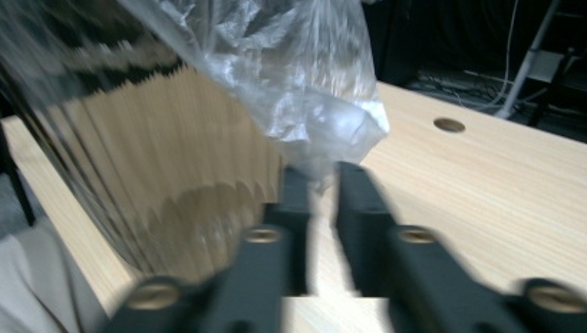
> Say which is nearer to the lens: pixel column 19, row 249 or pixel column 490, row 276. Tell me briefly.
Going with pixel column 490, row 276.
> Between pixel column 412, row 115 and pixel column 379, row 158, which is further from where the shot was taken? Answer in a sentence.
I think pixel column 412, row 115.
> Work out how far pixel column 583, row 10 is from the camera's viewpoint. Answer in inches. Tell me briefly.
54.0 in or so.
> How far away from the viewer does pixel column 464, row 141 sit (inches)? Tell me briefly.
About 18.7 in.
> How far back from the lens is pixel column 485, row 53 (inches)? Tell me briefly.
Approximately 79.1 in.
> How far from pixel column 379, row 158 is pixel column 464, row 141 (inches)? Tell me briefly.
Close to 5.9 in.
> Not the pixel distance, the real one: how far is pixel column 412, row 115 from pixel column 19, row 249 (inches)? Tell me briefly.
Estimated: 23.8 in.
